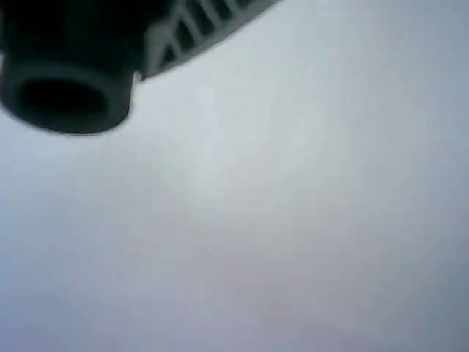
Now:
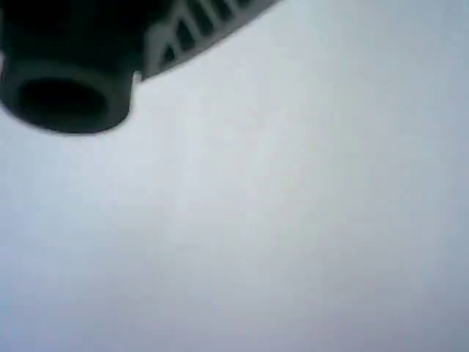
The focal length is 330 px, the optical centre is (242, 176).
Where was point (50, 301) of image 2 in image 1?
[32, 302]
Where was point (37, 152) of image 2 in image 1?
[3, 139]
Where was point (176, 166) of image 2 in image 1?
[164, 154]
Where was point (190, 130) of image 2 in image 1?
[179, 112]
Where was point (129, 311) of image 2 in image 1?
[118, 312]
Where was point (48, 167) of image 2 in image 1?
[17, 157]
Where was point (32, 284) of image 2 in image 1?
[11, 284]
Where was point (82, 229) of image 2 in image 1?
[60, 226]
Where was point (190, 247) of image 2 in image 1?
[182, 245]
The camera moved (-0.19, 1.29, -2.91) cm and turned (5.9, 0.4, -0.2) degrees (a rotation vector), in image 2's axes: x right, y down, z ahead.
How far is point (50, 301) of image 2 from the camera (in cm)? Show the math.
Match in image 1: (32, 302)
Lens distortion: small
Without the rotation = (32, 302) rotated by (-5.9, -0.4, 0.2) degrees = (18, 343)
Disparity in y = 343 − 301 = 42 px
Pixels from centre = 343 − 176 = 167 px
Depth = (focal length × move down − pixels from centre × move ahead) ÷ disparity = (330 × 1.29 − 167 × (-2.91)) ÷ 42 = (425.7 − (-485.97)) ÷ 42 = 911.67 ÷ 42 = 21.7 cm
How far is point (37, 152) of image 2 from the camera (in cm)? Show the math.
Match in image 1: (3, 139)
Lens distortion: small
Without the rotation = (3, 139) rotated by (-5.9, -0.4, 0.2) degrees = (1, 172)
Disparity in x = 1 − 37 = -36 px
Pixels from centre = 1 − 242 = -241 px
Depth = (focal length × move right − pixels from centre × move ahead) ÷ disparity = (330 × (-0.19) − (-241) × (-2.91)) ÷ (-36) = (-62.7 − 701.31) ÷ (-36) = -764.01 ÷ (-36) = 21.2 cm
